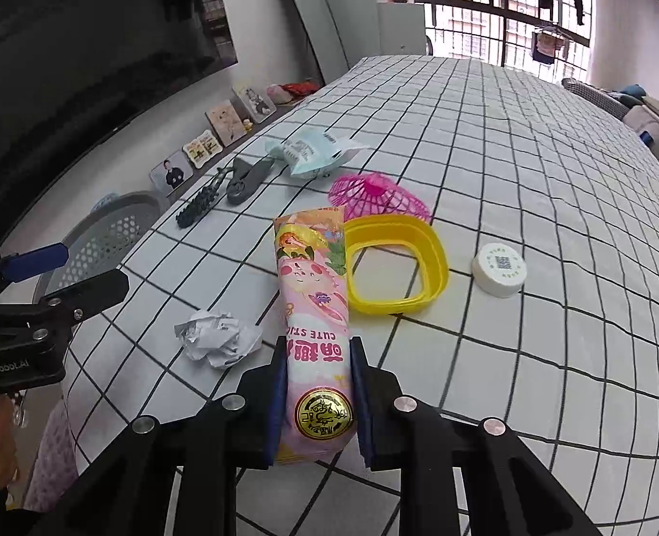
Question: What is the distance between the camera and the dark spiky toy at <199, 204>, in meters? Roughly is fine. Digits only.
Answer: 0.25

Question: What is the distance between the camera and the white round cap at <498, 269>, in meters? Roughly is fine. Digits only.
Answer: 0.17

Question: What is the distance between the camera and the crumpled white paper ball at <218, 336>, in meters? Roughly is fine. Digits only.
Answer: 0.14

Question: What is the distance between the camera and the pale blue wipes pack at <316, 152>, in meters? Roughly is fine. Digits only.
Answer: 0.24

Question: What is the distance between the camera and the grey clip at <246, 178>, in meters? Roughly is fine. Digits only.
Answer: 0.27

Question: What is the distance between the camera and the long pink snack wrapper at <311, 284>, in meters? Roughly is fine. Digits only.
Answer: 0.12

